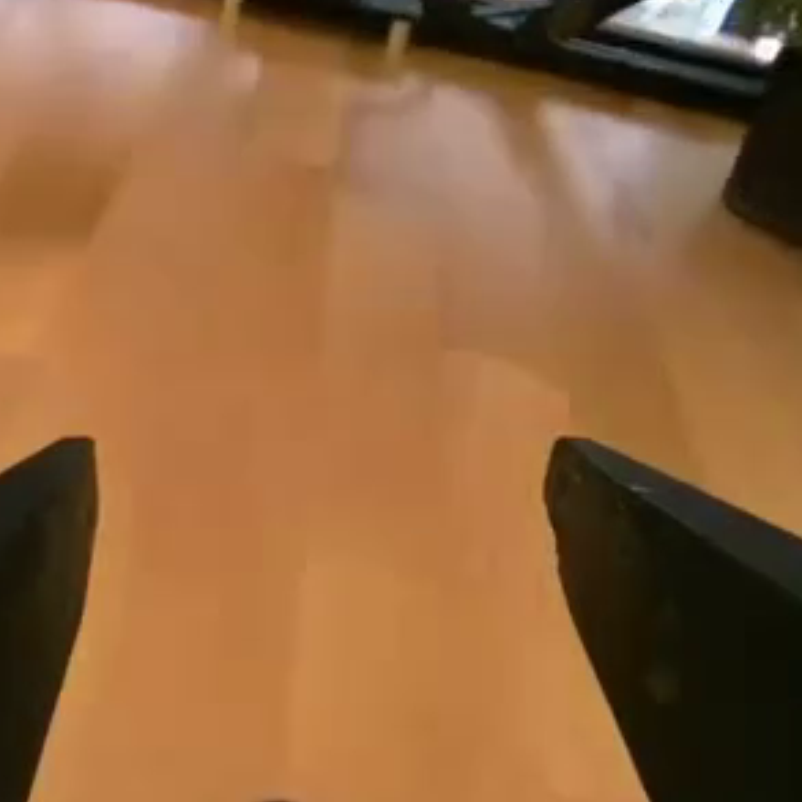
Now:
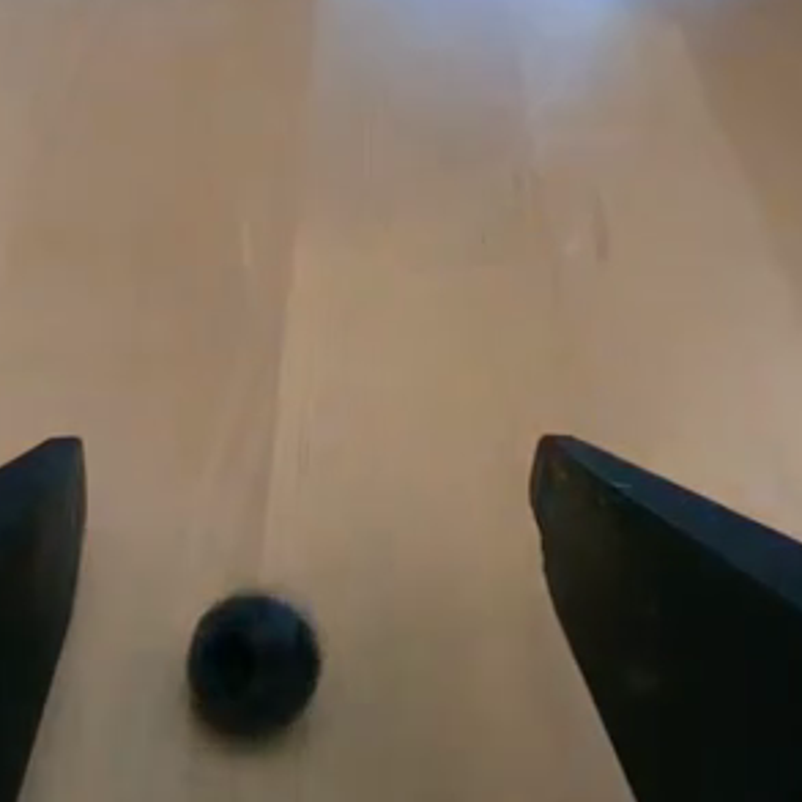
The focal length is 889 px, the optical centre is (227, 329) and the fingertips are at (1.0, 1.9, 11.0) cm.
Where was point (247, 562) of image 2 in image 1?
[272, 781]
